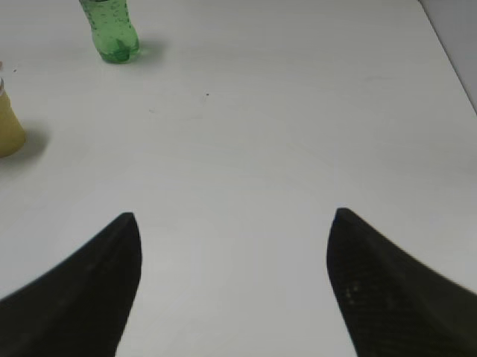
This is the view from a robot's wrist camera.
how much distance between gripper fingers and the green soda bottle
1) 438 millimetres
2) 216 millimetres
1) 438 millimetres
